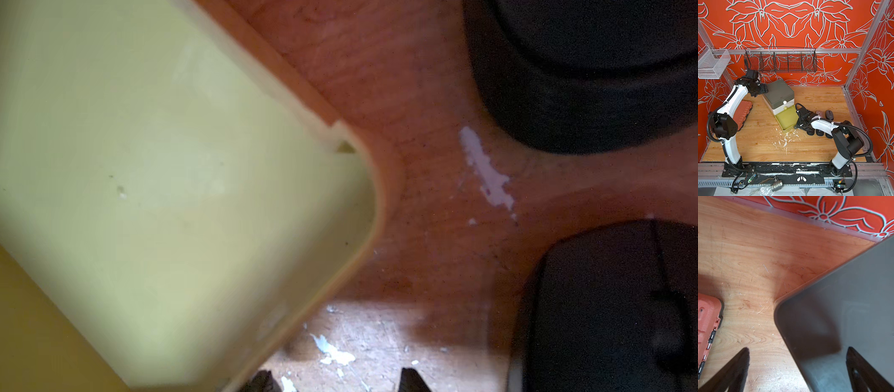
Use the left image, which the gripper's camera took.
how far forward along the gripper's axis is the yellow-green drawer located at 138,174 relative to the finger tips
(A) 1.1 cm
(B) 4.8 cm
(C) 10.1 cm
(D) 2.3 cm
(B) 4.8 cm
how to center the jaws on the yellow-green drawer located at 138,174? left or right, up or down, how much
(A) right: 8.2 cm, then up: 5.4 cm
(B) right: 8.2 cm, then down: 5.4 cm
(C) left: 8.2 cm, then up: 5.4 cm
(D) left: 8.2 cm, then down: 5.4 cm
(C) left: 8.2 cm, then up: 5.4 cm
